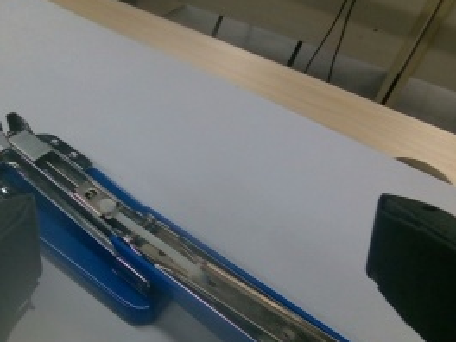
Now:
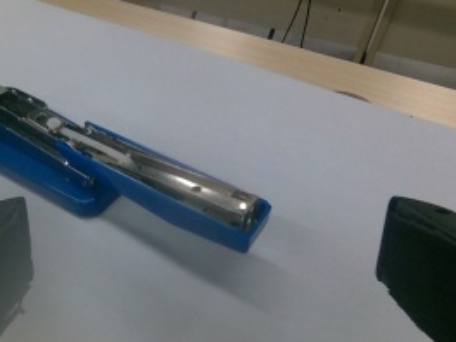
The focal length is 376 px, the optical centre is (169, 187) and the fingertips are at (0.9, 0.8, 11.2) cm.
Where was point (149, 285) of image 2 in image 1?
out of view
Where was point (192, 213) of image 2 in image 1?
out of view
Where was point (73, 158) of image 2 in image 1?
[130, 258]
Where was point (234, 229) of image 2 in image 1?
out of view
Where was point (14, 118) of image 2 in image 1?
[60, 191]
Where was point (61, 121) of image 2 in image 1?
[115, 203]
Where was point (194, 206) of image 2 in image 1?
out of view
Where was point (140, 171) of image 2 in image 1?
[215, 293]
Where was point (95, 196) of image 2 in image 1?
[151, 302]
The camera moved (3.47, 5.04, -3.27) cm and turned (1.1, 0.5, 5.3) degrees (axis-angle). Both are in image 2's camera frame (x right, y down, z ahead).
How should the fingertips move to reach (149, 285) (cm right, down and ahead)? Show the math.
In image 1: out of view, so can't triangulate
Depth by eye: about 17.4 cm
Right of the camera = (x - centre x) * depth / focal length = (149 - 169) * 17.4 / 376 = -0.9 cm
Down from the camera = (y - centre y) * depth / focal length = (285 - 187) * 17.4 / 376 = 4.5 cm
Offset = (right, down, depth) - fingertips = (-0.9, 4.5, 17.4) - (0.9, 0.8, 11.2) = (-1.8, 3.7, 6.2) cm
If I closed now, would that point be between the fingertips? no
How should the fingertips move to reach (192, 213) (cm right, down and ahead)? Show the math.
In image 1: out of view, so can't triangulate
Depth by eye: about 16.4 cm
Right of the camera = (x - centre x) * depth / focal length = (192 - 169) * 16.4 / 376 = 1.0 cm
Down from the camera = (y - centre y) * depth / focal length = (213 - 187) * 16.4 / 376 = 1.1 cm
Offset = (right, down, depth) - fingertips = (1.0, 1.1, 16.4) - (0.9, 0.8, 11.2) = (0.1, 0.3, 5.2) cm
If I closed now, would that point be between the fingertips? no
